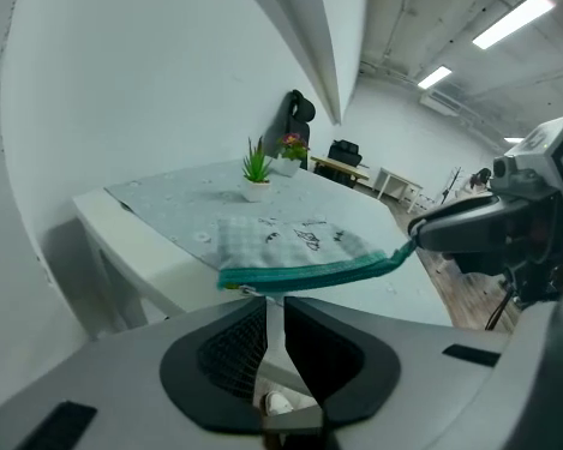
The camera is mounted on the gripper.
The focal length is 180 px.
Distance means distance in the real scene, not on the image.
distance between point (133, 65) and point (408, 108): 5735 mm
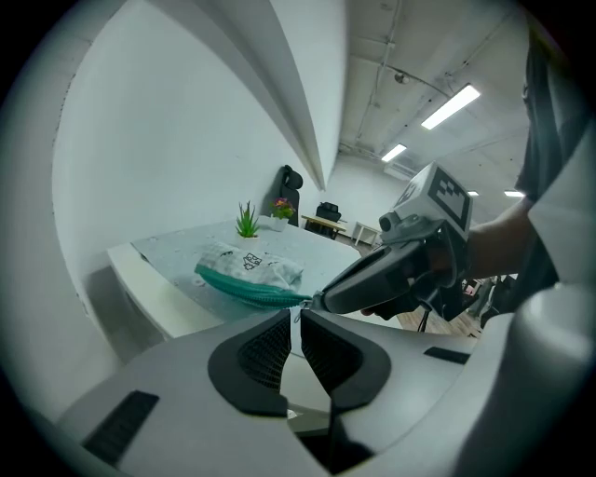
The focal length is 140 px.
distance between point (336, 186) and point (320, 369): 5330 mm
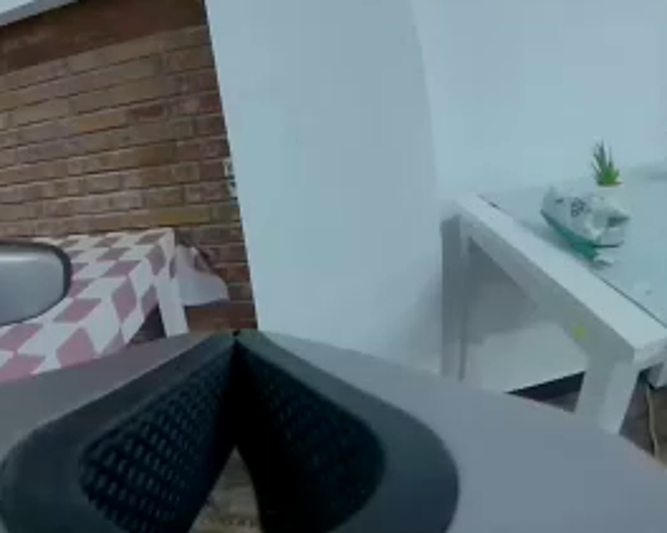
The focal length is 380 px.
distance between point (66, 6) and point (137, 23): 233 mm
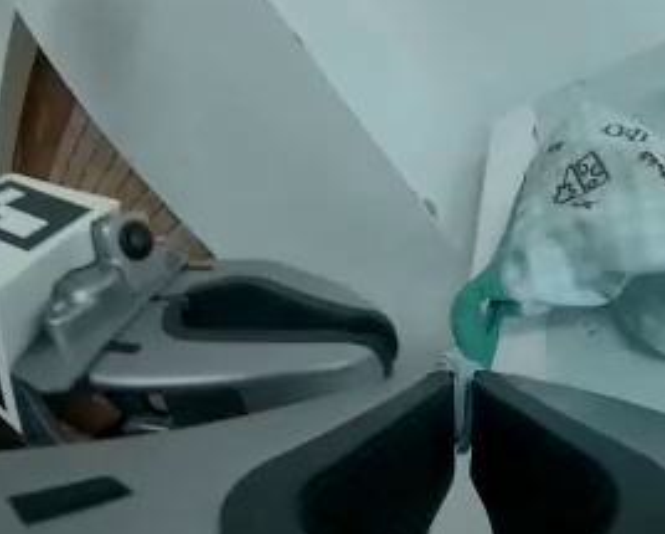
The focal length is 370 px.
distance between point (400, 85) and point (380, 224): 178 mm
